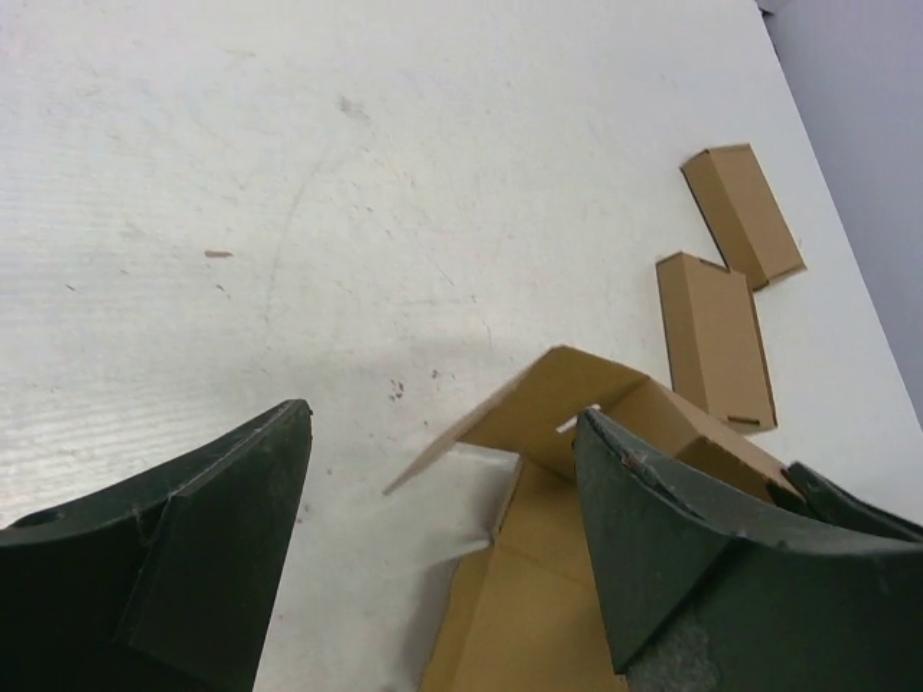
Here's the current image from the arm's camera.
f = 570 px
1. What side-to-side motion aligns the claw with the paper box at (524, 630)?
1.6 inches right
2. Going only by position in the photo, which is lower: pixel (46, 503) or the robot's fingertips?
pixel (46, 503)
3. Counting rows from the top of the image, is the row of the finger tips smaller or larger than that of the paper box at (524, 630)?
smaller
